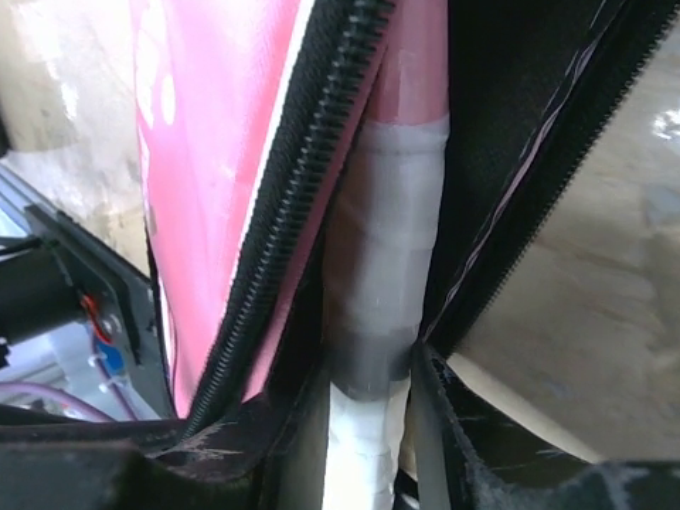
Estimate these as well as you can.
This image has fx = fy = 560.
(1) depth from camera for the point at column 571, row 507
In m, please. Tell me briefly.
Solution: It's about 0.036 metres away.
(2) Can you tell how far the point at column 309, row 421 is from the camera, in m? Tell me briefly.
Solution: About 0.094 metres from the camera.
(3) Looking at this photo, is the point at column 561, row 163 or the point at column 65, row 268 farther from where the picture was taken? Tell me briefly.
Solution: The point at column 65, row 268 is the more distant one.
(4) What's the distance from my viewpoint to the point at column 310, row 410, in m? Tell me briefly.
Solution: Its depth is about 0.097 metres.
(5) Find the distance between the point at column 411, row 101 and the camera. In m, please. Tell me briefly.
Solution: The depth is 0.095 metres.
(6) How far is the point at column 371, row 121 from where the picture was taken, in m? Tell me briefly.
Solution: About 0.098 metres from the camera.
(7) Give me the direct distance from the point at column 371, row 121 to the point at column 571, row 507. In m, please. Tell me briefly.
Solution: Straight line: 0.075 metres.
